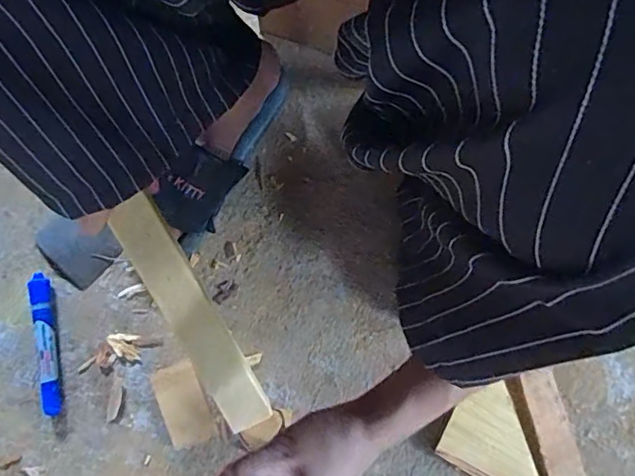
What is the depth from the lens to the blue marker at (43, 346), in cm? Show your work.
Opposite edges: (39, 272), (55, 418)
Real size across the view ≈ 14.4 cm
Size in the image = √((55 − 39)² + (418 − 272)²) = 147 px
Focal length ≈ 520 px
Depth = focal length × real size ÷ size in the image = 520 × 14.4 ÷ 147 = 50.9 cm
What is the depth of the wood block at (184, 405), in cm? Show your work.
Opposite edges: (167, 366), (197, 445)
Real size across the view ≈ 8.0 cm
Size in the image = √((197 − 167)² + (445 − 366)²) = 85 px
Depth = focal length × real size ÷ size in the image = 520 × 8.0 ÷ 85 = 48.9 cm
